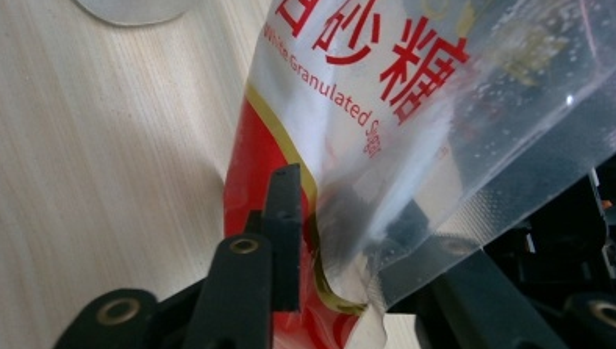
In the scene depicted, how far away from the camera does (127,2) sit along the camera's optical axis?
0.15 metres

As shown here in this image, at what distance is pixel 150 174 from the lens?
0.536 ft

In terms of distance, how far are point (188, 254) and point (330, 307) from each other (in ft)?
0.35

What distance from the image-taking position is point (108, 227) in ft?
0.47

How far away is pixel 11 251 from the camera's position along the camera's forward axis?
0.391ft

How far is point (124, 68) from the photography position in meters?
0.17

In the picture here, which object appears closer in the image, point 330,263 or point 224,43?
point 330,263

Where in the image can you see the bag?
(407, 102)

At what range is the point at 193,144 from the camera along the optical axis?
0.18 metres

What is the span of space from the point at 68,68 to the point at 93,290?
0.10 meters

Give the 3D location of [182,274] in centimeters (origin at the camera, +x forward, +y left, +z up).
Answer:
(16.4, 6.1, -4.9)

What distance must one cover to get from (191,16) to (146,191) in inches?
4.45

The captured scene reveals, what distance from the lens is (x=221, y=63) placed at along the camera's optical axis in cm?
21.3

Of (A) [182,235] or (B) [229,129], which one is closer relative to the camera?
(A) [182,235]

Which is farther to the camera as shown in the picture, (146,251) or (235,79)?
(235,79)

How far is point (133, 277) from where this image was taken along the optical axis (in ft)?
0.48

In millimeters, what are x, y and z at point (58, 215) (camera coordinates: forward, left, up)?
(132, 99, -16)

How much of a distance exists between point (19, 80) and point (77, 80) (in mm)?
21
